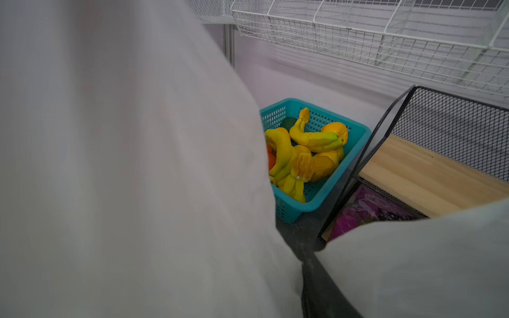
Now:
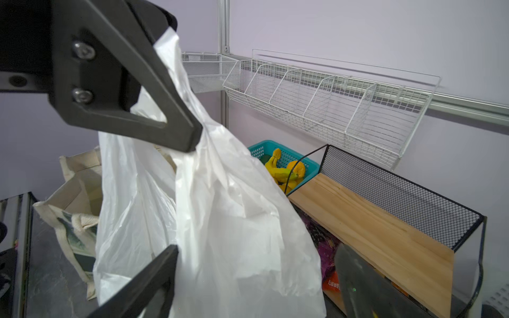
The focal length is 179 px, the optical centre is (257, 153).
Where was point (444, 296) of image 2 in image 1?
out of view
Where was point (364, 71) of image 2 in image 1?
out of view
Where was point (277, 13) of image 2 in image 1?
out of view
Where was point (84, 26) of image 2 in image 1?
out of view
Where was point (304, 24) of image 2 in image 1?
out of view
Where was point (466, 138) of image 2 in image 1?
out of view
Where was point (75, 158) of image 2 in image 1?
out of view
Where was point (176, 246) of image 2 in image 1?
moved
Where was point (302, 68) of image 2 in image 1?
out of view
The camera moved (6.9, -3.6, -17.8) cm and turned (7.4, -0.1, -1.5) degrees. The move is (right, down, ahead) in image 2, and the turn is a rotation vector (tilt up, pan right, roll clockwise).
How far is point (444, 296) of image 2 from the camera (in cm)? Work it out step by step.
Same point in image 1: out of view, so can't triangulate
Depth ≈ 26.7 cm
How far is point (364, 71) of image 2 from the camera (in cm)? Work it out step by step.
Same point in image 1: out of view, so can't triangulate
Depth ≈ 46.3 cm
